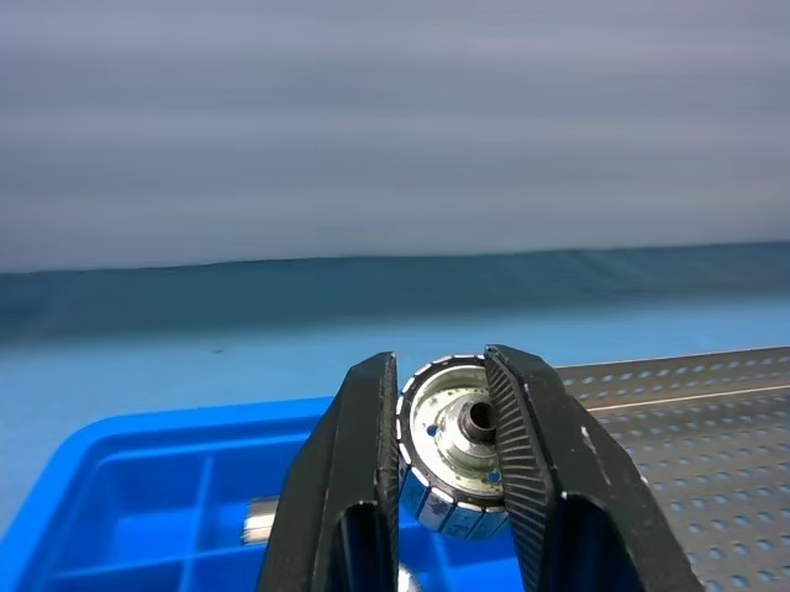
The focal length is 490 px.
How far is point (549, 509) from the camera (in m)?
0.063
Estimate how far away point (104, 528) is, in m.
0.236
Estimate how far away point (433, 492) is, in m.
0.087
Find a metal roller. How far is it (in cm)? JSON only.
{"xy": [446, 428], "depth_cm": 9.4}
